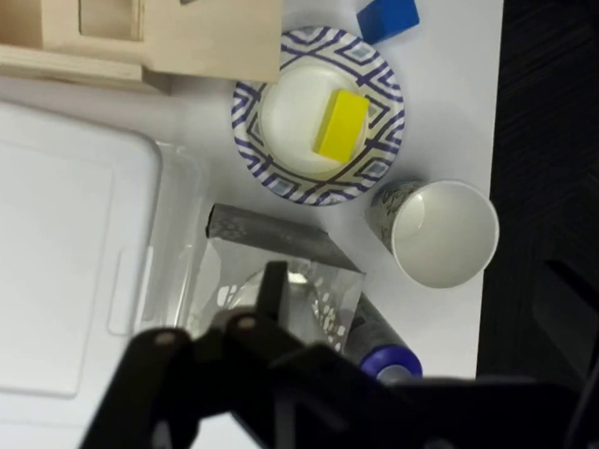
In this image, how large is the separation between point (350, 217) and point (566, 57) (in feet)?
3.966

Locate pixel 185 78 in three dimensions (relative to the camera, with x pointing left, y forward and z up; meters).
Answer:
(0.098, 0.402, 0.126)

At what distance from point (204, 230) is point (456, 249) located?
0.227m

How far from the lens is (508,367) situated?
146.6 centimetres

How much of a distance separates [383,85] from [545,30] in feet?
3.751

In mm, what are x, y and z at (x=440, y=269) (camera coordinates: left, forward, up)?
(-121, 385, -39)

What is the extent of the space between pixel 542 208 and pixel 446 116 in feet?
3.624

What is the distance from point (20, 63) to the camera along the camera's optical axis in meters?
0.246

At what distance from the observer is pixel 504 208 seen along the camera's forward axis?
53.19 inches

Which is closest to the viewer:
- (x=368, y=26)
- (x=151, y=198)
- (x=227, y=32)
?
(x=227, y=32)

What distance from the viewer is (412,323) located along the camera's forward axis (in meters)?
0.487

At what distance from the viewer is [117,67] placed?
9.76 inches

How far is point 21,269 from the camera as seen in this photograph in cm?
29.5

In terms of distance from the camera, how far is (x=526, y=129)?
1.315m

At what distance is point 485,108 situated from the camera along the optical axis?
45.3cm

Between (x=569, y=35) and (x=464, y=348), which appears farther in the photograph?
(x=569, y=35)

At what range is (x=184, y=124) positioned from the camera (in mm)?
409

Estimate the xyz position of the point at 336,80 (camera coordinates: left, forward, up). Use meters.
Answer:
(-0.034, 0.417, 0.132)

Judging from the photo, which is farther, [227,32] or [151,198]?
[151,198]

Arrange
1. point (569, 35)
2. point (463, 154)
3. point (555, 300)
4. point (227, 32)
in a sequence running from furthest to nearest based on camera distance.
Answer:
point (569, 35) > point (463, 154) > point (227, 32) > point (555, 300)

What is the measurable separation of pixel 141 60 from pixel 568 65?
1.404 metres

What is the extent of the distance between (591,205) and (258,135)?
1375 millimetres

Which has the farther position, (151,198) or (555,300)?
(151,198)
